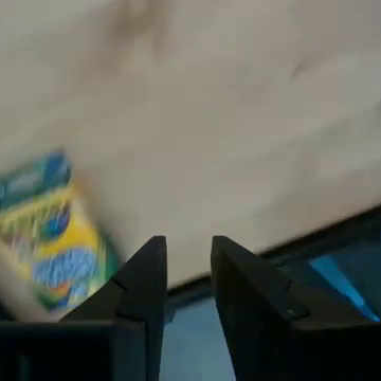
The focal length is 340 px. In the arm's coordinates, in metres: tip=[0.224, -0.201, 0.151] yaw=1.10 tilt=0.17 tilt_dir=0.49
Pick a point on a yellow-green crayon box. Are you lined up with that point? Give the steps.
Yellow-green crayon box: pixel (40, 238)
Going straight down, the gripper lands at: (139, 128)
Gap right in the image ≈ -0.077 m
Gap up in the image ≈ -0.074 m
Image right, in the arm's axes = (cos(yaw), sin(yaw)) = (cos(1.10), sin(1.10)) = (0.454, 0.891)
Image up, in the arm's axes = (-sin(yaw), cos(yaw)) = (-0.891, 0.454)
Move = gap right × image right + gap up × image up = -0.077 × (0.454, 0.891) + (-0.074) × (-0.891, 0.454) = (0.031, -0.102) m
Target = tip + move = (0.224, -0.201) + (0.031, -0.102) = (0.255, -0.303) m
Length of the move = √(0.031² + (-0.102)²) = 0.107 m
Lined up (within 0.02 m)? 0.107 ≥ 0.02, so no
